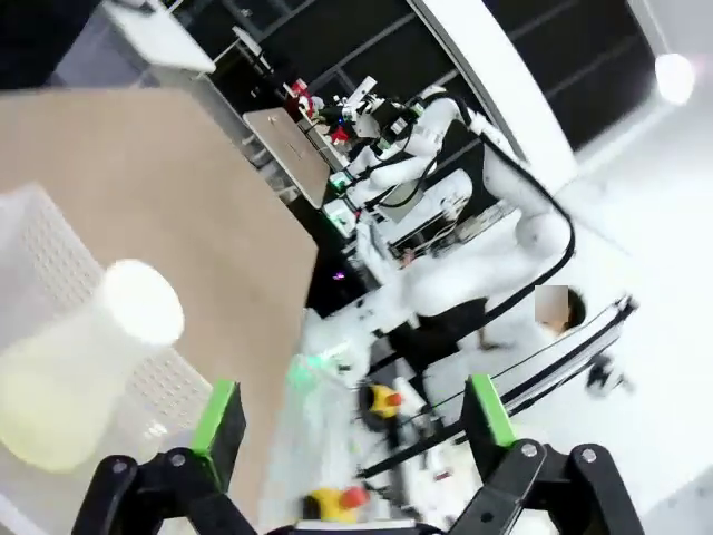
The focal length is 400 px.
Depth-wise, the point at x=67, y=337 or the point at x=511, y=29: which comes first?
the point at x=67, y=337

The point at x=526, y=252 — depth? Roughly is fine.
92 cm

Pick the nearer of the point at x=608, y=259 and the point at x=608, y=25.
the point at x=608, y=259

